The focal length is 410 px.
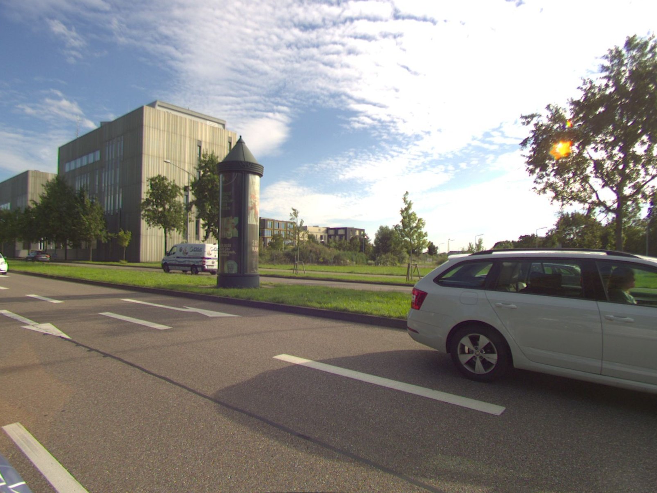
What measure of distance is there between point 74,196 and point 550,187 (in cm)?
6632

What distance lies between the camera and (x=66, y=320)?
8475 mm

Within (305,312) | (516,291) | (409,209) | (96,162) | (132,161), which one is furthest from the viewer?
(96,162)

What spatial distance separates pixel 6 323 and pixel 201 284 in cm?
764

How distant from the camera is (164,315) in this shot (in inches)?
360

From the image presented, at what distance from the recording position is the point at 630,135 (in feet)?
62.1

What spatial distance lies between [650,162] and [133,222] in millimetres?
62895

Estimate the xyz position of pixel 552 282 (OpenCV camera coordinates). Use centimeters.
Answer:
(259, 41, 489)

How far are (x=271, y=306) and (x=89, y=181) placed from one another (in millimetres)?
78220

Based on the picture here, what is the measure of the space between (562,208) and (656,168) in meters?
4.99

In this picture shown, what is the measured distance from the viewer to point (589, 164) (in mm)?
20563

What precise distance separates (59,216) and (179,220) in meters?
30.6

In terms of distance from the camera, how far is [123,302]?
1171 centimetres

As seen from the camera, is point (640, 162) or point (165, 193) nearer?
point (640, 162)

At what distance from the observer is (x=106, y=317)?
876cm

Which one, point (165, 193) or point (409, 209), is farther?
point (165, 193)

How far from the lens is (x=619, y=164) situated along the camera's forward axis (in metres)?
18.9

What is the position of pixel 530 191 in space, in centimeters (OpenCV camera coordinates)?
(1060, -280, 2213)

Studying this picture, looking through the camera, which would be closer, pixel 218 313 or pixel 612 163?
pixel 218 313

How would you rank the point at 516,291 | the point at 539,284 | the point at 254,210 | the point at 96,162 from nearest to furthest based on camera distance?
the point at 516,291
the point at 539,284
the point at 254,210
the point at 96,162

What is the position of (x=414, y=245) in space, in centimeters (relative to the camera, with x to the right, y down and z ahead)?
(523, -9, 2531)

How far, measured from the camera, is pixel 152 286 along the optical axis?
1427cm

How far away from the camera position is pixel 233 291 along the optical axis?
42.7 feet
